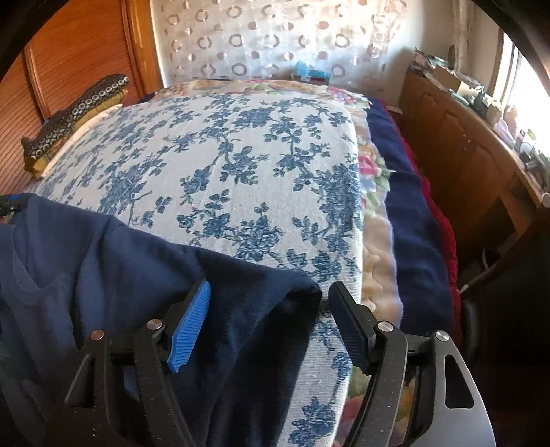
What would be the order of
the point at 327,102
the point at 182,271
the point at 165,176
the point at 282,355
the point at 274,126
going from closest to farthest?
the point at 282,355, the point at 182,271, the point at 165,176, the point at 274,126, the point at 327,102

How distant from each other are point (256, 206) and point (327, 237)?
61 mm

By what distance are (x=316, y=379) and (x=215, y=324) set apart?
0.205 feet

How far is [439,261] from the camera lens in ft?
1.300

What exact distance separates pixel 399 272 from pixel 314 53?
1.924m

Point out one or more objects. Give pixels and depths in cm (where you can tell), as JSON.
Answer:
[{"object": "blue-flowered white cover", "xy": [223, 179], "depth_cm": 18.9}, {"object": "ring-patterned curtain", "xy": [275, 38]}]

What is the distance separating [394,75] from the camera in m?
1.317

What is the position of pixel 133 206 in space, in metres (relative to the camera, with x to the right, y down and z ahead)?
(-0.135, -0.021, 0.179)

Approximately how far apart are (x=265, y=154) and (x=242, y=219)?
8.3cm

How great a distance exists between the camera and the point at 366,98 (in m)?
1.035

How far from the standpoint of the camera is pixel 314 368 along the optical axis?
0.093 m

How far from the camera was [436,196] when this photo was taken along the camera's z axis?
104.4 cm

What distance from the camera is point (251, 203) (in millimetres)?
170

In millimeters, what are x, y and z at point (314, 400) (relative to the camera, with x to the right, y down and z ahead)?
(24, 92, 83)

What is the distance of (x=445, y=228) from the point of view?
433 millimetres

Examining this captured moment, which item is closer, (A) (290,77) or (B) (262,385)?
(B) (262,385)

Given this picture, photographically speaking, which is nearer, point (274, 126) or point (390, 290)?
point (274, 126)

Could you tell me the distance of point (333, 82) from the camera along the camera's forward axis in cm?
155.8
